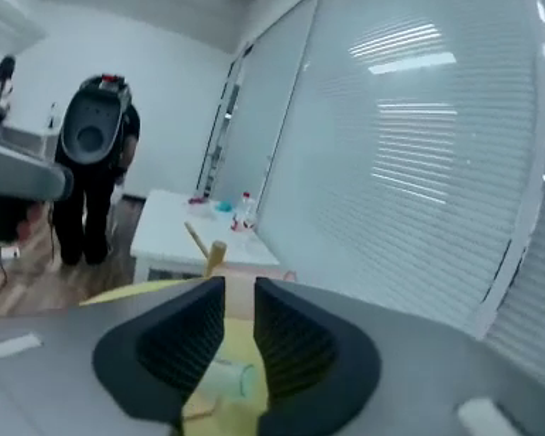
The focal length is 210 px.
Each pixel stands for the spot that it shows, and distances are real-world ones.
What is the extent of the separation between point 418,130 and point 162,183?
123.99 inches

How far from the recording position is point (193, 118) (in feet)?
8.925

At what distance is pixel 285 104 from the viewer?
1.159 meters

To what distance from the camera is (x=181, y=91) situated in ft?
8.187

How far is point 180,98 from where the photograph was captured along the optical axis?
8.291ft

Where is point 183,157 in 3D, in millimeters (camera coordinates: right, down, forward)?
(-1321, -866, 2893)

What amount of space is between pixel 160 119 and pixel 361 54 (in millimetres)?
2780

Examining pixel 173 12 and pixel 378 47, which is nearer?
pixel 378 47

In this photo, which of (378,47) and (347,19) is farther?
(347,19)

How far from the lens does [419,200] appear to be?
535 mm

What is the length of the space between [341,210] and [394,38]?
66.4cm

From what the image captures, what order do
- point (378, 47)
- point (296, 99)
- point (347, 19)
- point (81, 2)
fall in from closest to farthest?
point (378, 47), point (347, 19), point (296, 99), point (81, 2)

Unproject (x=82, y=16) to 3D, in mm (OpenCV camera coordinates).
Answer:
(-2581, -2651, 1390)

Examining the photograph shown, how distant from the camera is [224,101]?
2584mm

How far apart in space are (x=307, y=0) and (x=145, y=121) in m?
2.525

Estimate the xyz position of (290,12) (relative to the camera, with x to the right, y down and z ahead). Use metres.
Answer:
(0.200, -1.589, 1.205)

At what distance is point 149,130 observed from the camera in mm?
2522

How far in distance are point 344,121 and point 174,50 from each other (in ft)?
9.573

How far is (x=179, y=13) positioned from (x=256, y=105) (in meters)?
2.348

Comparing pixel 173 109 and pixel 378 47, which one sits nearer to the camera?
pixel 378 47

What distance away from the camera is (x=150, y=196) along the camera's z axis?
1.157 meters

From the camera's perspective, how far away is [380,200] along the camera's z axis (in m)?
0.645

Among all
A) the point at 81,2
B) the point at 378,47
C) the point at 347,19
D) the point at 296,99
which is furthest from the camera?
the point at 81,2
